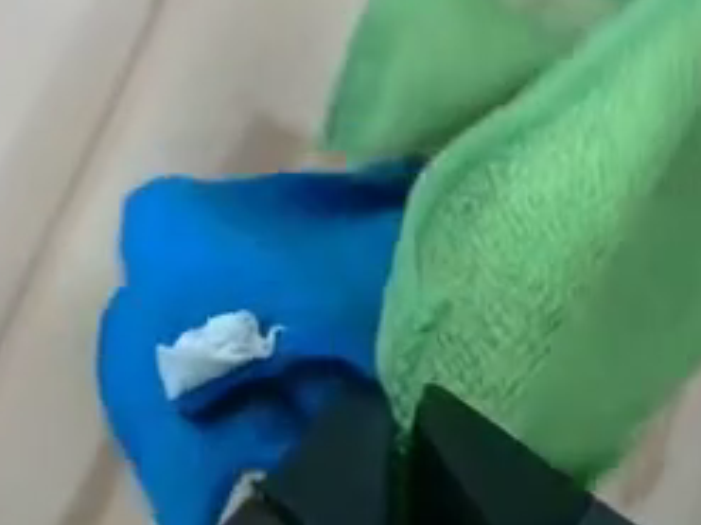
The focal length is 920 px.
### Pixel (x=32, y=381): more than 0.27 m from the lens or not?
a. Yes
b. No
a

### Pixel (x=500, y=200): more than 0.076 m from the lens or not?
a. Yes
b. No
a

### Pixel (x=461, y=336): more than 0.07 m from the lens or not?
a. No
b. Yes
b

